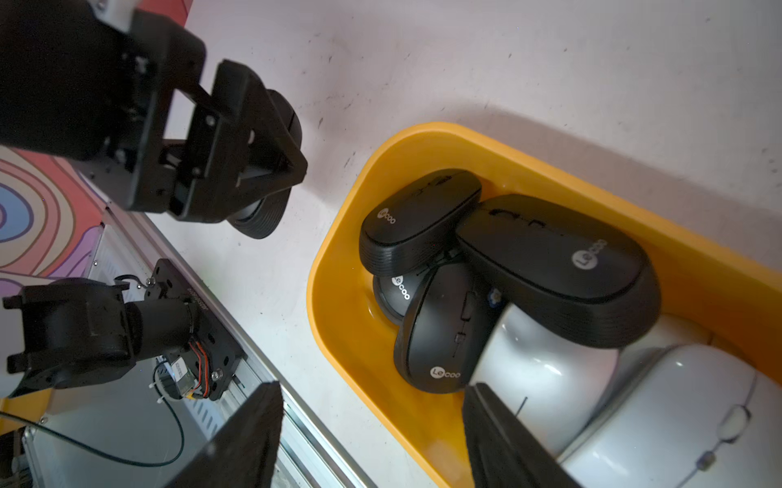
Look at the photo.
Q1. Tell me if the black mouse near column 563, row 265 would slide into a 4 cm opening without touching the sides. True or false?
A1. False.

